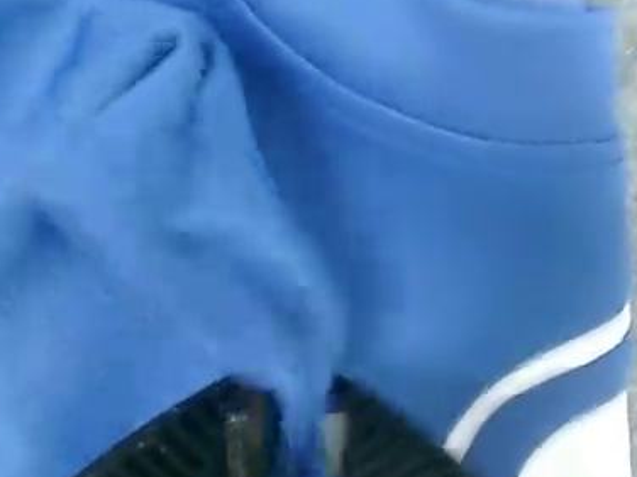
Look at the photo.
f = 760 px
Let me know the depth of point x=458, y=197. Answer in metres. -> 0.120 m
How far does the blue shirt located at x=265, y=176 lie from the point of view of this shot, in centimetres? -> 12.0 cm
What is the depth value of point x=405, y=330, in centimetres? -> 12.8 cm
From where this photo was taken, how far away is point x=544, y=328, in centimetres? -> 12.9 cm
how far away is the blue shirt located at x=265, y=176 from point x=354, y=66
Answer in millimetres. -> 22 mm
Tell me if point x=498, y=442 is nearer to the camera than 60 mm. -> no
